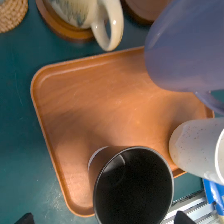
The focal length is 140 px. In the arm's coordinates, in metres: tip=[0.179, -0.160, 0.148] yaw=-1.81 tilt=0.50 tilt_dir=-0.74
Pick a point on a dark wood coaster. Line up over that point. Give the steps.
Dark wood coaster: pixel (63, 31)
Where the gripper would land: (95, 187)
Gap right in the picture ≈ -0.028 m
Gap up in the picture ≈ 0.177 m
Picture right, in the arm's axes = (cos(yaw), sin(yaw)) = (cos(-1.81), sin(-1.81)) = (-0.237, -0.972)
Picture up, in the arm's axes = (-sin(yaw), cos(yaw)) = (0.972, -0.237)
Move = gap right · picture right + gap up · picture up = -0.028 · (-0.237, -0.972) + 0.177 · (0.972, -0.237) = (0.179, -0.015) m
Goal = tip + move = (0.179, -0.160) + (0.179, -0.015) = (0.358, -0.175) m
Length of the move = √(0.179² + (-0.015)²) = 0.180 m
Already lined up (within 0.02 m)? 0.180 ≥ 0.02, so no
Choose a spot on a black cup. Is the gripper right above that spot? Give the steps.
Black cup: pixel (132, 194)
Where the gripper would land: (95, 187)
Gap right in the picture ≈ 0.063 m
Gap up in the picture ≈ -0.037 m
Picture right, in the arm's axes = (cos(yaw), sin(yaw)) = (cos(-1.81), sin(-1.81)) = (-0.237, -0.972)
Picture up, in the arm's axes = (-sin(yaw), cos(yaw)) = (0.972, -0.237)
Move = gap right · picture right + gap up · picture up = 0.063 · (-0.237, -0.972) + (-0.037) · (0.972, -0.237) = (-0.051, -0.052) m
Goal = tip + move = (0.179, -0.160) + (-0.051, -0.052) = (0.128, -0.212) m
Length of the move = √((-0.051)² + (-0.052)²) = 0.073 m
Lined up (within 0.02 m)? 0.073 ≥ 0.02, so no
